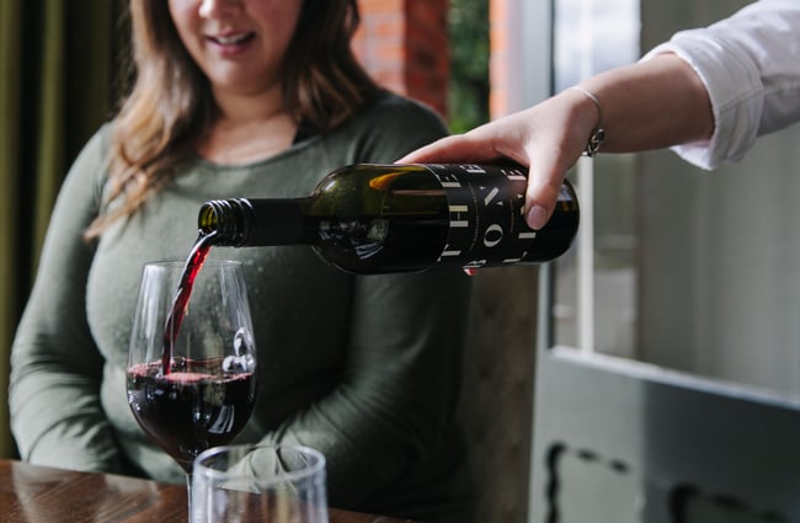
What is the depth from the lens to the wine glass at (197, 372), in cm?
64.4
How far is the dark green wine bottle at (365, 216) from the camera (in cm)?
69.9
